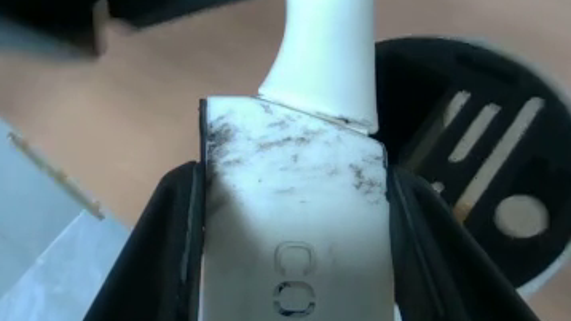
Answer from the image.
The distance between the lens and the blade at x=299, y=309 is 11.7 cm.
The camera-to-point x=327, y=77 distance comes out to 13.1 cm.
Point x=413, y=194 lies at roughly 11.8 cm from the camera.
